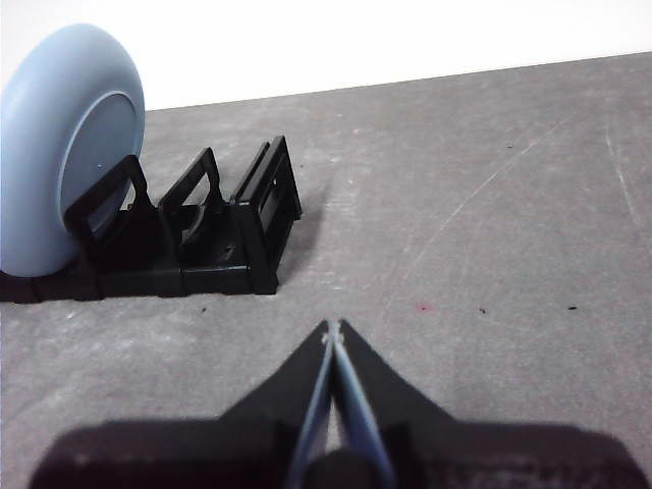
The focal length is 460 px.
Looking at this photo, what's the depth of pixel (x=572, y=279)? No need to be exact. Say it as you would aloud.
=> twelve inches
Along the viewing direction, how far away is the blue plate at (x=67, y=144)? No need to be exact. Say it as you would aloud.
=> twelve inches
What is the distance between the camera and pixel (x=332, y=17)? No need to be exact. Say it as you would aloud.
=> twenty-seven inches
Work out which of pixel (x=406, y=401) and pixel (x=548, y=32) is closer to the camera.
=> pixel (x=406, y=401)
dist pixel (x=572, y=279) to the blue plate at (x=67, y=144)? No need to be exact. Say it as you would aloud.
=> thirteen inches
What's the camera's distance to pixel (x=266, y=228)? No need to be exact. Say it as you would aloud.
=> thirteen inches
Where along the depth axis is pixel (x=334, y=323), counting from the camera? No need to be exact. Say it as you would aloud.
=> twelve inches
